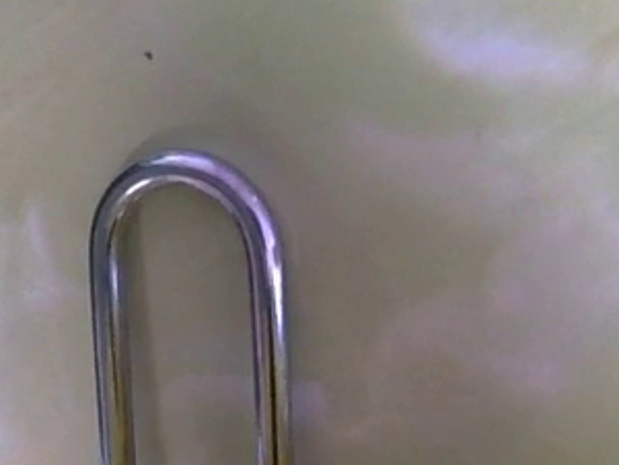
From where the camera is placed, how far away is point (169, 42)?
88mm

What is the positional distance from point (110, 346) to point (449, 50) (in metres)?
0.054

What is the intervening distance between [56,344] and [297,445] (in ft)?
0.112

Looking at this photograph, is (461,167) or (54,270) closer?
(461,167)

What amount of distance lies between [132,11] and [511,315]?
5.2cm

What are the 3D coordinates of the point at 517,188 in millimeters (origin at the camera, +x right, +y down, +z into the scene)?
(20, -4, 79)

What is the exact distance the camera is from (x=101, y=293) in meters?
0.097

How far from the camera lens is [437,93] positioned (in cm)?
7.9

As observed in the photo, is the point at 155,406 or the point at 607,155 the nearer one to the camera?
the point at 607,155

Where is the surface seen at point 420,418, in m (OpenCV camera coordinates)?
(0.012, 0.021, 0.088)

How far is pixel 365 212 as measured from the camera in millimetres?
85

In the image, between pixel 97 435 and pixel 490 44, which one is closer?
pixel 490 44

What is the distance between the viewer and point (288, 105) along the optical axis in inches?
3.33

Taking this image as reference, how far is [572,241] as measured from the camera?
0.256 ft

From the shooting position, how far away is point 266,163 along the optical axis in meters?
0.087

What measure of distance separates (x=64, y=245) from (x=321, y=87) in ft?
0.128

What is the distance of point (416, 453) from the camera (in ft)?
0.293

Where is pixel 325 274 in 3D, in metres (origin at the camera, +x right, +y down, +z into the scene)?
(0.002, 0.005, 0.088)

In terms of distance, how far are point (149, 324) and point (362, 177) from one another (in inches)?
1.30

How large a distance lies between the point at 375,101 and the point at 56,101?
0.126ft

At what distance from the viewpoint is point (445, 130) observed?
0.262 ft
